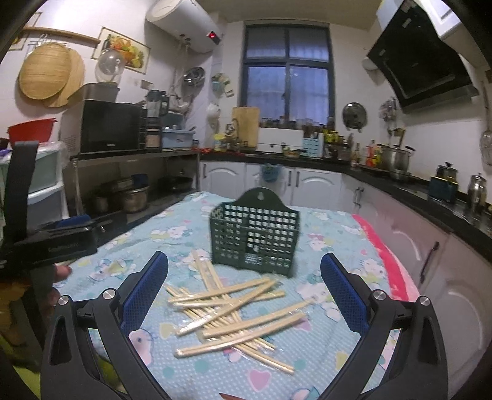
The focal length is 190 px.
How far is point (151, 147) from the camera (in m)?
1.063
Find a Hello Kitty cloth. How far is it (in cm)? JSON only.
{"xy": [320, 343], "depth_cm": 19.4}
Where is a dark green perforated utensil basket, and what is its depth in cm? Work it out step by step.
Position in the image: (253, 231)
Endpoints: (209, 221), (298, 235)
Size in pixels = √((298 - 209)² + (235 - 221)²) = 90 px
True size ≈ 17.2 cm
Depth = focal length × true size / size in pixels = 190 × 17.2 / 90 = 36.3 cm
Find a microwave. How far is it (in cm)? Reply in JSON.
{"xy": [94, 128], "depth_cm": 62.2}
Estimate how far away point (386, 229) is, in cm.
61.3
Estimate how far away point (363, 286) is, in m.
0.073
